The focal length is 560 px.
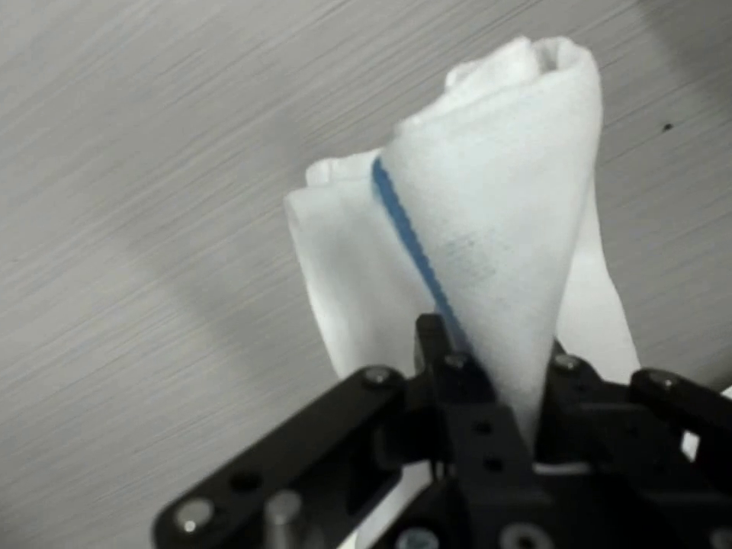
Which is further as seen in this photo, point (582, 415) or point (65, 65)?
point (65, 65)

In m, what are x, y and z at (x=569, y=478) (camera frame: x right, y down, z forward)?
(0.035, 0.035, 0.096)

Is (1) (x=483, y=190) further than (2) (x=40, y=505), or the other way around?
(2) (x=40, y=505)

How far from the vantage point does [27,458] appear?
1.178ft

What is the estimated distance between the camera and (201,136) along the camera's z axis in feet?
0.867

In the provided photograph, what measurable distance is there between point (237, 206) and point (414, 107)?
0.099 m

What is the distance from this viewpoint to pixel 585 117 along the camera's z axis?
141mm

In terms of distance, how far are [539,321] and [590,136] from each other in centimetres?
5.0

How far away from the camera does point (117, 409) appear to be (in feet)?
1.117

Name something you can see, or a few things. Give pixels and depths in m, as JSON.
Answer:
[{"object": "dish cloth", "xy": [503, 184], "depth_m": 0.137}]

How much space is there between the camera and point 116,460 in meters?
0.360

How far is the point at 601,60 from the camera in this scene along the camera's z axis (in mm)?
250

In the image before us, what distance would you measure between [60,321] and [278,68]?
18.6cm

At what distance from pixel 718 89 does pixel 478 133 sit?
0.186 m

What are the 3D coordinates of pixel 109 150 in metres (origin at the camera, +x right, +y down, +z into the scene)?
(-0.122, -0.059, 0.268)

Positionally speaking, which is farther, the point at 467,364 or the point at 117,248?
the point at 117,248

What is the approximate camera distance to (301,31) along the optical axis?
0.800ft

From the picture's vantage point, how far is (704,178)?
0.901ft
